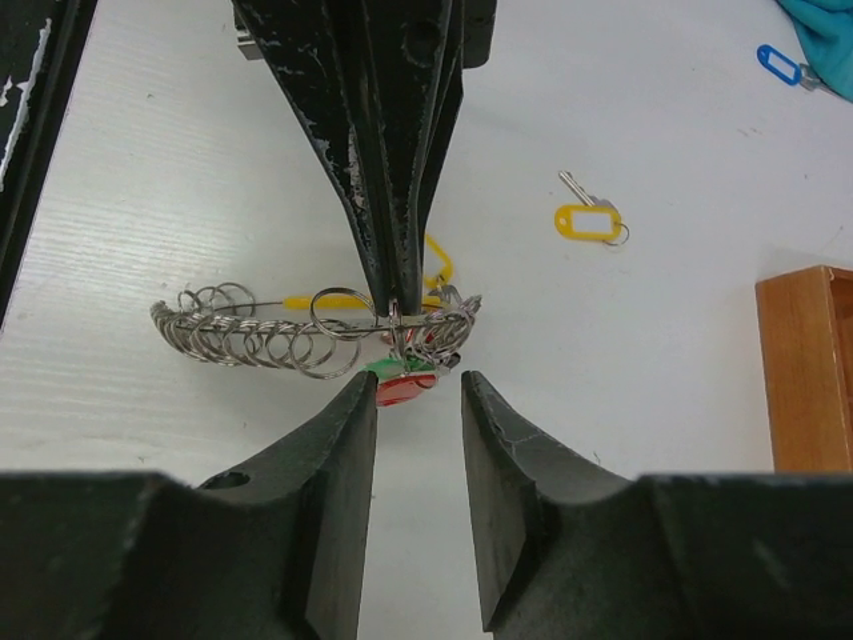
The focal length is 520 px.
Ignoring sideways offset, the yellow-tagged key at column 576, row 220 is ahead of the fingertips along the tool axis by 18 centimeters.
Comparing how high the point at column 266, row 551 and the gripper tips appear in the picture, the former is lower.
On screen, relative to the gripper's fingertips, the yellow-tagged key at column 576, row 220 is higher.
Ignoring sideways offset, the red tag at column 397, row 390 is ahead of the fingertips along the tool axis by 2 centimeters.
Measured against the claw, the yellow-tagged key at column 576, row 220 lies right.
